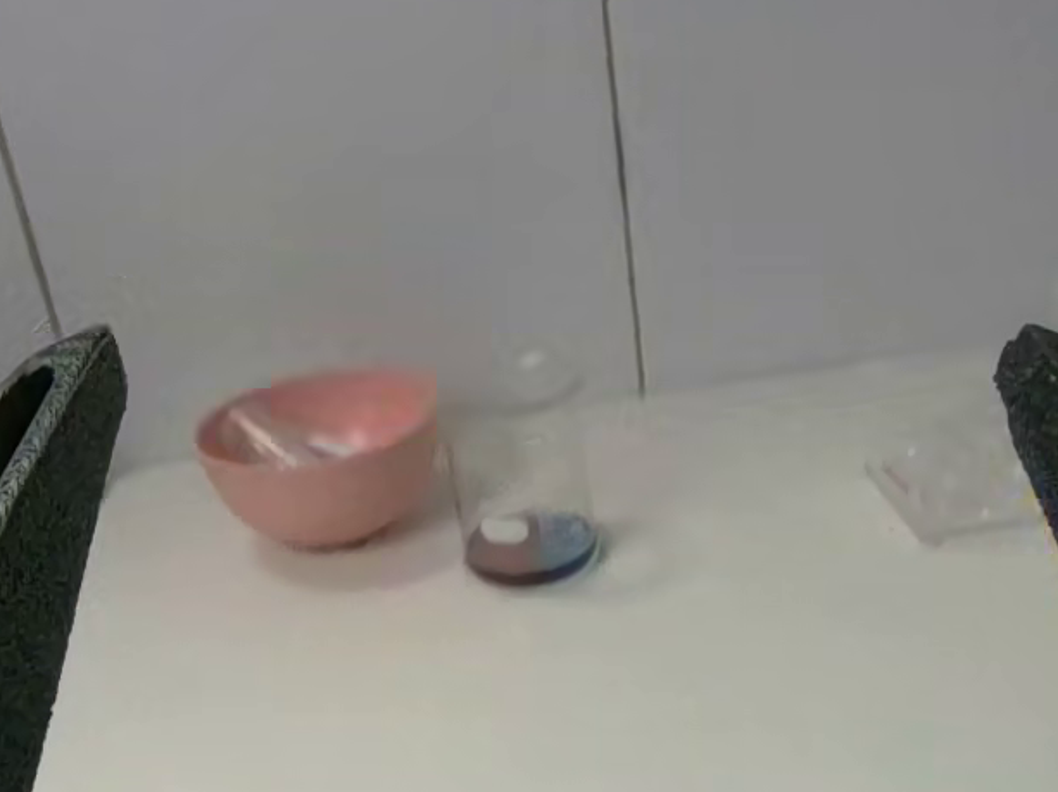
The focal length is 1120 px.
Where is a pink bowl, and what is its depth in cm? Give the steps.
Position in the image: (318, 471)
Opposite edges: (208, 480), (442, 441)
Apparent size = sqrt((442 - 208)**2 + (480 - 441)**2) = 237 px
Physical size ~ 13.3 cm
Depth = focal length * physical size / apparent size = 1120 * 13.3 / 237 = 62.9 cm
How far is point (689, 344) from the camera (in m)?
0.799
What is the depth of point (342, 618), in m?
0.592
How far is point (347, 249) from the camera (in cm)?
76.4
